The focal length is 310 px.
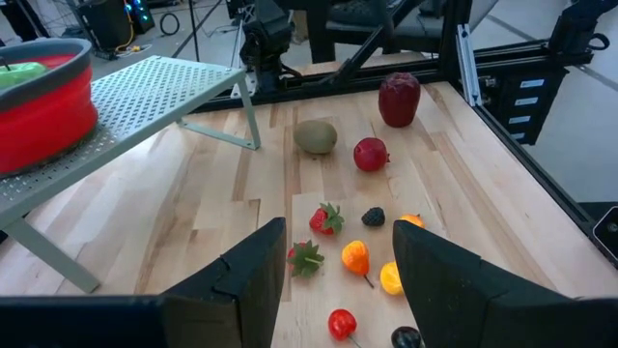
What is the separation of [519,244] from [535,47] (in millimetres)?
549

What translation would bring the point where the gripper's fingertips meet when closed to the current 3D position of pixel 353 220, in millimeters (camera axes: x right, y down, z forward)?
(41, 35, 274)

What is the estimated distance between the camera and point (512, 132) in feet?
2.330

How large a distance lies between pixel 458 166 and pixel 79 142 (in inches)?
18.15

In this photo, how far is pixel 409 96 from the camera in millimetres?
484

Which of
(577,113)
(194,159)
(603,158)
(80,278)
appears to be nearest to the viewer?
(80,278)

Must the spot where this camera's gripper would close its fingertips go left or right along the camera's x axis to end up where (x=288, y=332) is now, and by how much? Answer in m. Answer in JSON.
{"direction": "left", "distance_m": 0.032}

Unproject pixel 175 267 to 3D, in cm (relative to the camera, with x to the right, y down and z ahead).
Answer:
(-15.9, 10.5, 36.3)

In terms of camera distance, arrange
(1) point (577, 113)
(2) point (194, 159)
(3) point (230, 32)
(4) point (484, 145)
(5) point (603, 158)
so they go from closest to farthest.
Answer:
(4) point (484, 145)
(2) point (194, 159)
(5) point (603, 158)
(1) point (577, 113)
(3) point (230, 32)

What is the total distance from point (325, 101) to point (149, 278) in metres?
0.439

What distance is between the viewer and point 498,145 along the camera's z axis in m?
0.461

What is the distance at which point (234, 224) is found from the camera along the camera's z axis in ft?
1.322

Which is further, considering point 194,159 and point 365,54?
point 365,54

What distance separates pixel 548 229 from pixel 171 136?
598mm

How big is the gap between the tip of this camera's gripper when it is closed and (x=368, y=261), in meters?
0.229

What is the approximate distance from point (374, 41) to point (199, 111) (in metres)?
0.376

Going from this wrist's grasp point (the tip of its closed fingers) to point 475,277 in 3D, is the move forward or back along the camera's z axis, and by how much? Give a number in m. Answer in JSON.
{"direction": "back", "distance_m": 0.044}

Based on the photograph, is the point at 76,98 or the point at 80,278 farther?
the point at 80,278

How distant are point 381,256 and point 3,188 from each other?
1.214 feet

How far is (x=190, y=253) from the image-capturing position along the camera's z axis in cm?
37.5

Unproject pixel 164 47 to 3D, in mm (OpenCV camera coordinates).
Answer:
(-1764, -1544, 3717)

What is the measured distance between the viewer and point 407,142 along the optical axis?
1.616 feet

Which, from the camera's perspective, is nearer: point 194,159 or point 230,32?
point 194,159

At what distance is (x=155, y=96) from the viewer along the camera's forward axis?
1.322 feet

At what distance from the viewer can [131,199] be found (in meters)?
0.465

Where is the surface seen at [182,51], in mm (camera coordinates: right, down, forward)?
(-1534, -1477, 3669)

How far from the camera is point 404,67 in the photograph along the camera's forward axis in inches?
26.18
